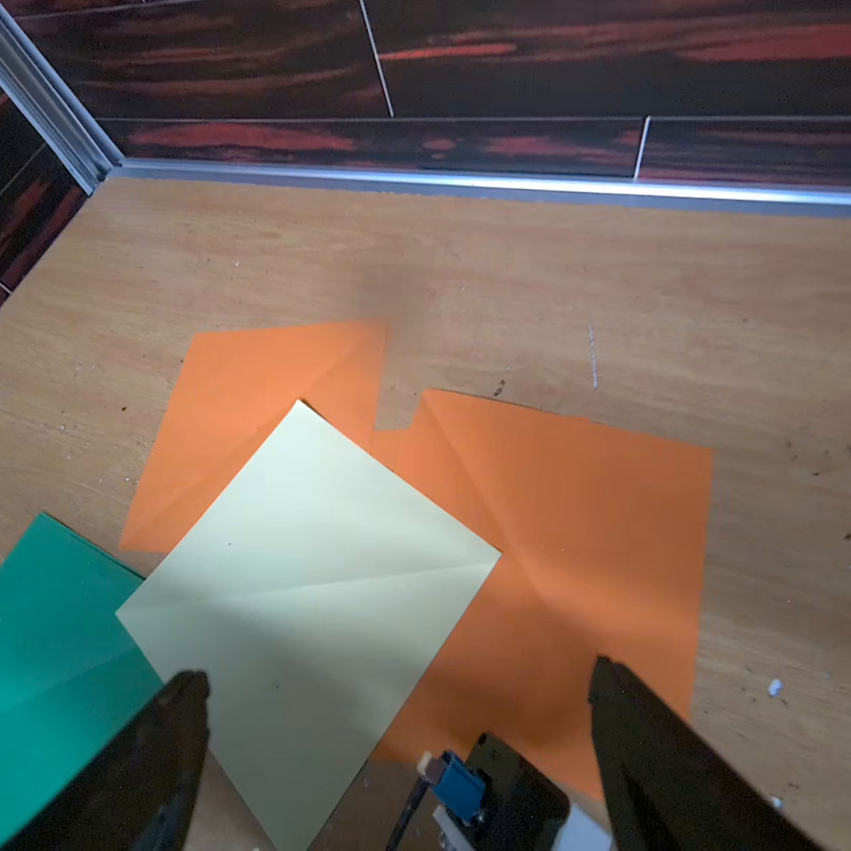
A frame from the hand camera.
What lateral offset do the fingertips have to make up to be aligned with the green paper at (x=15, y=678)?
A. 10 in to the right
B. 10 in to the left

B.

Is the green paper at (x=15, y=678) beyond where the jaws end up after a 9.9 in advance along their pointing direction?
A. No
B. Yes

A.

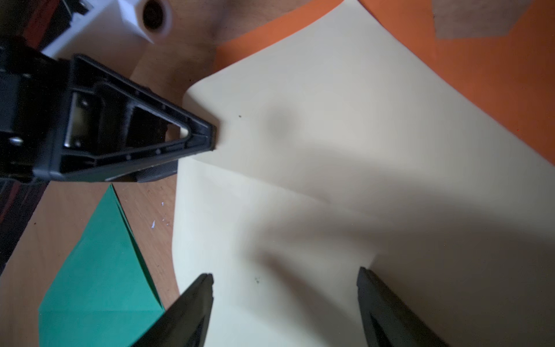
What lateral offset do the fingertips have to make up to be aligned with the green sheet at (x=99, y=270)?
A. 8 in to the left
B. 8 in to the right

A.

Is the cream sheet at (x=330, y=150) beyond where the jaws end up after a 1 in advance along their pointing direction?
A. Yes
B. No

A.

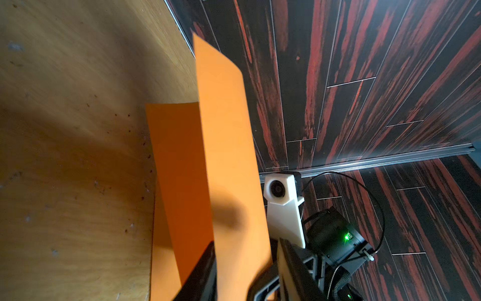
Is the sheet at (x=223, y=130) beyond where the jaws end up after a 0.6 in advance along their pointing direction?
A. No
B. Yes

B.

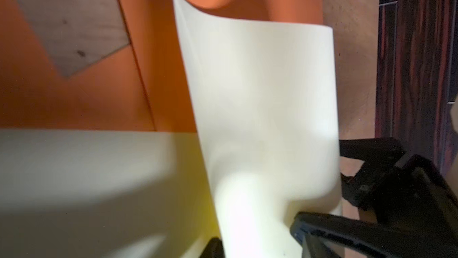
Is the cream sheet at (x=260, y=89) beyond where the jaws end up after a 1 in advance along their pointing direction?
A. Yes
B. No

A.

